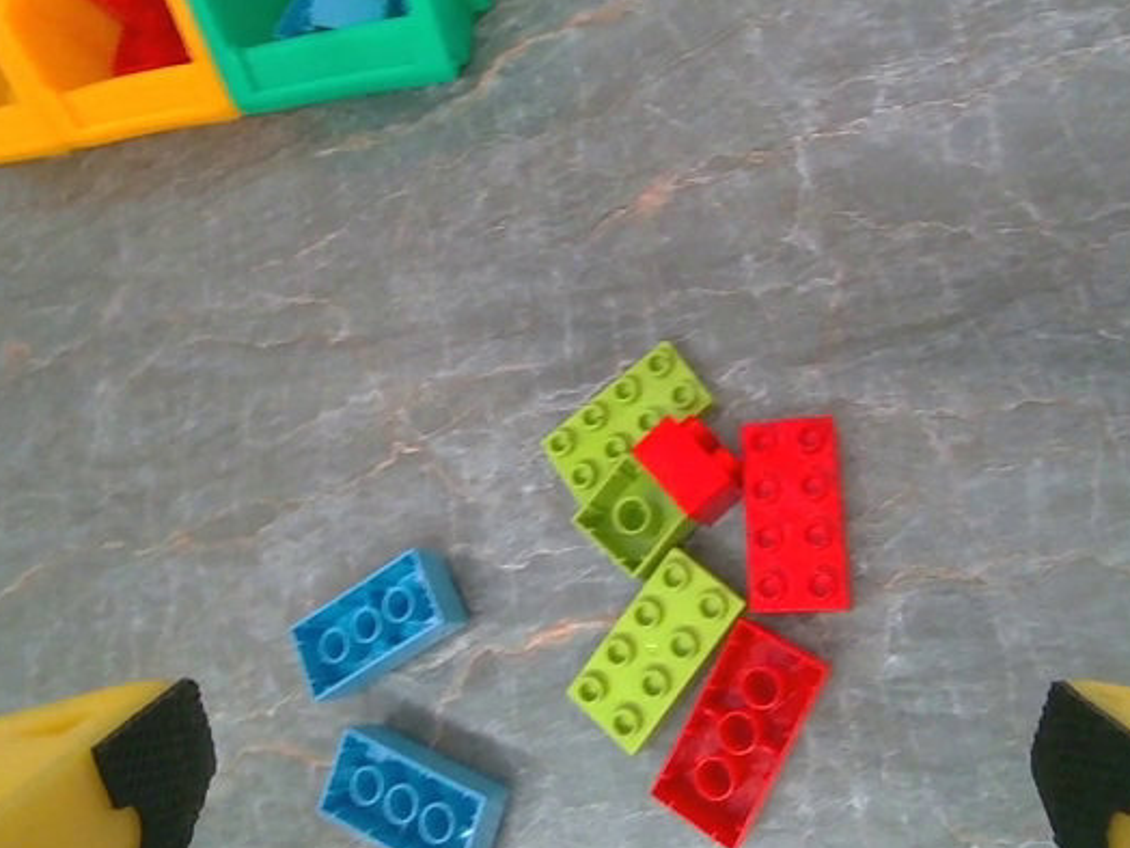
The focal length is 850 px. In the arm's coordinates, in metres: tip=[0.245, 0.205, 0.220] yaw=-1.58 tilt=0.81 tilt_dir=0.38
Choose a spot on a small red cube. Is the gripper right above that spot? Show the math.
Small red cube: pixel (686, 467)
Going straight down, the gripper lands at: (852, 671)
Error right in the image ≈ -0.045 m
Error up in the image ≈ 0.067 m
Image right, in the arm's axes = (cos(yaw), sin(yaw)) = (cos(-1.58), sin(-1.58)) = (-0.009, -1.000)
Image up, in the arm's axes = (-sin(yaw), cos(yaw)) = (1.000, -0.009)
Move = error right * image right + error up * image up = -0.045 * (-0.009, -1.000) + 0.067 * (1.000, -0.009) = (0.067, 0.044) m
Goal = tip + move = (0.245, 0.205) + (0.067, 0.044) = (0.312, 0.249) m
Distance to move = sqrt(0.067^2 + 0.044^2) = 0.080 m
Lined up (within 0.02 m)? 0.080 >= 0.02, so no
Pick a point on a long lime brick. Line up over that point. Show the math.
Long lime brick: pixel (626, 421)
Going straight down, the gripper lands at: (852, 671)
Error right in the image ≈ -0.075 m
Error up in the image ≈ 0.090 m
Image right, in the arm's axes = (cos(yaw), sin(yaw)) = (cos(-1.58), sin(-1.58)) = (-0.009, -1.000)
Image up, in the arm's axes = (-sin(yaw), cos(yaw)) = (1.000, -0.009)
Move = error right * image right + error up * image up = -0.075 * (-0.009, -1.000) + 0.090 * (1.000, -0.009) = (0.091, 0.074) m
Goal = tip + move = (0.245, 0.205) + (0.091, 0.074) = (0.336, 0.279) m
Distance to move = sqrt(0.091^2 + 0.074^2) = 0.117 m
Lined up before the move (within 0.02 m)? 0.117 >= 0.02, so no
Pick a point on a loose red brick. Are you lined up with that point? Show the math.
Loose red brick: pixel (796, 512)
Going straight down, the gripper lands at: (852, 671)
Error right in the image ≈ -0.011 m
Error up in the image ≈ 0.051 m
Image right, in the arm's axes = (cos(yaw), sin(yaw)) = (cos(-1.58), sin(-1.58)) = (-0.009, -1.000)
Image up, in the arm's axes = (-sin(yaw), cos(yaw)) = (1.000, -0.009)
Move = error right * image right + error up * image up = -0.011 * (-0.009, -1.000) + 0.051 * (1.000, -0.009) = (0.051, 0.011) m
Goal = tip + move = (0.245, 0.205) + (0.051, 0.011) = (0.296, 0.216) m
Distance to move = sqrt(0.051^2 + 0.011^2) = 0.052 m
Lined up (within 0.02 m)? 0.052 >= 0.02, so no
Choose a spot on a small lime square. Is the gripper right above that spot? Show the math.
Small lime square: pixel (630, 518)
Going straight down, the gripper lands at: (852, 671)
Error right in the image ≈ -0.071 m
Error up in the image ≈ 0.052 m
Image right, in the arm's axes = (cos(yaw), sin(yaw)) = (cos(-1.58), sin(-1.58)) = (-0.009, -1.000)
Image up, in the arm's axes = (-sin(yaw), cos(yaw)) = (1.000, -0.009)
Move = error right * image right + error up * image up = -0.071 * (-0.009, -1.000) + 0.052 * (1.000, -0.009) = (0.053, 0.071) m
Goal = tip + move = (0.245, 0.205) + (0.053, 0.071) = (0.298, 0.276) m
Distance to move = sqrt(0.053^2 + 0.071^2) = 0.089 m
Lined up (within 0.02 m)? 0.089 >= 0.02, so no
